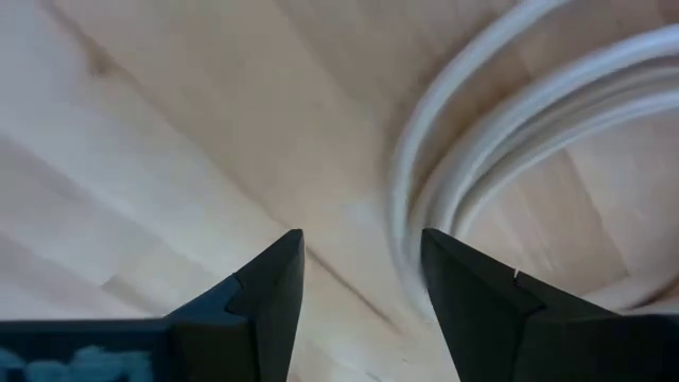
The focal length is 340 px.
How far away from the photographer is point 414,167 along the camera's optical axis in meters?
0.11

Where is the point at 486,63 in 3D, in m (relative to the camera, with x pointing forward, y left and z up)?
(0.091, -0.039, 0.034)

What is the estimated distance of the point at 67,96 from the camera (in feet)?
0.32

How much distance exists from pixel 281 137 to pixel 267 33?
29 millimetres

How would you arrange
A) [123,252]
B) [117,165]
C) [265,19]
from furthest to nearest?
1. [123,252]
2. [117,165]
3. [265,19]

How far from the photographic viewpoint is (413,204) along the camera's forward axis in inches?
4.62

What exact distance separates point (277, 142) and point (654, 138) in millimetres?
113

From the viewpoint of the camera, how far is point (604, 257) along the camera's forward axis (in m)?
0.13

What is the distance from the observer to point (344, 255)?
131mm

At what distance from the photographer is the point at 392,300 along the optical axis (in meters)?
0.14

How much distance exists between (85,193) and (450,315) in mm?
124

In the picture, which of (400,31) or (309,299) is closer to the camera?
(400,31)

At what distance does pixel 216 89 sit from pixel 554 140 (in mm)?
99

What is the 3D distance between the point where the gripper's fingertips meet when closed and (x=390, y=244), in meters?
0.02

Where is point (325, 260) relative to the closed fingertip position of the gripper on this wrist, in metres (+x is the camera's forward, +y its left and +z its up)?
(0.023, 0.016, -0.008)

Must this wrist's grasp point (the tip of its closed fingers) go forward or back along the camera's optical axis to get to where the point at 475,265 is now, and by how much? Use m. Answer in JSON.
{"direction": "back", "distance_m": 0.027}

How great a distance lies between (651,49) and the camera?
8.6 cm

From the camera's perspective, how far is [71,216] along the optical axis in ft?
0.40

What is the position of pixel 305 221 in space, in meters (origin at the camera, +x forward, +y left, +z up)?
(0.122, 0.012, -0.011)

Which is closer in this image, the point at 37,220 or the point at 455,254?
the point at 455,254

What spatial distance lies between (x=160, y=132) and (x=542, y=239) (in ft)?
0.44

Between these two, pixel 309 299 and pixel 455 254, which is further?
pixel 309 299

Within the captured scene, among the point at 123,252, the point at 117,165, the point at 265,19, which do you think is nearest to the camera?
the point at 265,19

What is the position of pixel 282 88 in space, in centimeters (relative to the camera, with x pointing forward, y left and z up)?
(9.7, 1.6, 2.9)

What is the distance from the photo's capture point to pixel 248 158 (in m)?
0.11

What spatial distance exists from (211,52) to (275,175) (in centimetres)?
4.0

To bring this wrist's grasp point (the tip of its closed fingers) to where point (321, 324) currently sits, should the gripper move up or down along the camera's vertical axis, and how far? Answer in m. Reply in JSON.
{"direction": "down", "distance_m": 0.041}
